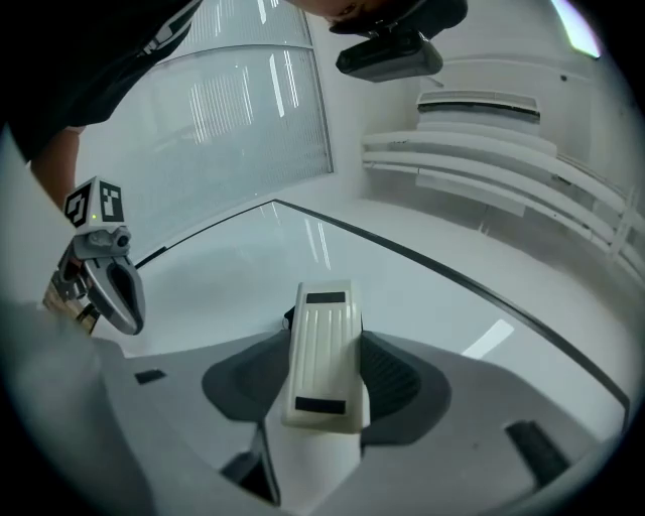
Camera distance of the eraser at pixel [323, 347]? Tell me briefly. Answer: In camera coordinates, the eraser at pixel [323, 347] has a depth of 4.0 in.
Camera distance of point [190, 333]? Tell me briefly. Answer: In camera coordinates, point [190, 333] has a depth of 6.6 in.
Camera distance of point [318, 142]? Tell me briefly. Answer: In camera coordinates, point [318, 142] has a depth of 42.2 in.
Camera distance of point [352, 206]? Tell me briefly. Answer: In camera coordinates, point [352, 206] has a depth of 55.2 in.
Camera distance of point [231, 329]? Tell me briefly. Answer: In camera coordinates, point [231, 329] has a depth of 6.8 in.
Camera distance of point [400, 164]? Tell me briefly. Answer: In camera coordinates, point [400, 164] has a depth of 43.2 in.
